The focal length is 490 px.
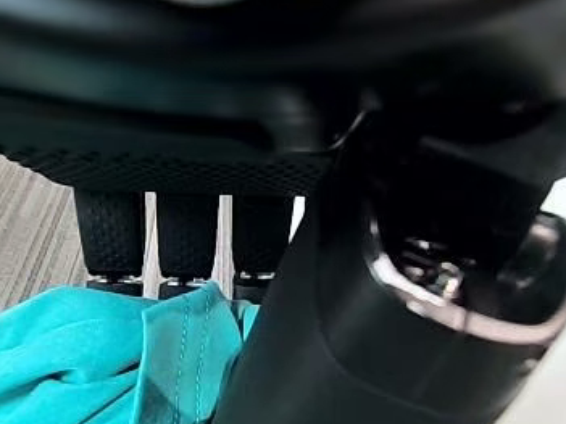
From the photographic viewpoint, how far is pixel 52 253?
0.734m

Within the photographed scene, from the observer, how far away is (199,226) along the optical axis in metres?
0.130

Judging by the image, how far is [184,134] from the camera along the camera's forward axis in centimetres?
6.5

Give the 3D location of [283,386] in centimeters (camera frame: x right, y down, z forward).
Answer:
(0.0, 2.1, 5.8)

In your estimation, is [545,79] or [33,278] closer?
[545,79]

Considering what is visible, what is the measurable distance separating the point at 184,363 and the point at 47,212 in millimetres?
795

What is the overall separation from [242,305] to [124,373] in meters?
0.033

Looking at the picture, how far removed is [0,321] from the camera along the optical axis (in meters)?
0.098

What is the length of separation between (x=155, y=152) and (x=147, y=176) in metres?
0.013

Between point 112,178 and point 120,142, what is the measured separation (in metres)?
0.017

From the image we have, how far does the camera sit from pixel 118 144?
6.8 centimetres

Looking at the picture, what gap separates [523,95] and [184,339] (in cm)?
6.5

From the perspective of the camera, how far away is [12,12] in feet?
0.151

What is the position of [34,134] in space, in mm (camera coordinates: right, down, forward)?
(-33, -10, 64)

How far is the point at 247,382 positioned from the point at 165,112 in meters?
0.037

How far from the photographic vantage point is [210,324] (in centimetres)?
9.4

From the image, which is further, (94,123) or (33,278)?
(33,278)

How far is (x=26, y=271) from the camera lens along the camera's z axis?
0.683 m

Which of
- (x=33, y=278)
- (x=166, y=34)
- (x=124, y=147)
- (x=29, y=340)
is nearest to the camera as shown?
(x=166, y=34)

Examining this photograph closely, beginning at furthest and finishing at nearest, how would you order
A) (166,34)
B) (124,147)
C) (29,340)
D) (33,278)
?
(33,278), (29,340), (124,147), (166,34)

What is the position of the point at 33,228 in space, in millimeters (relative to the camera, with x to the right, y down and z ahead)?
(-397, 24, 747)

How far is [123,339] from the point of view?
92 millimetres
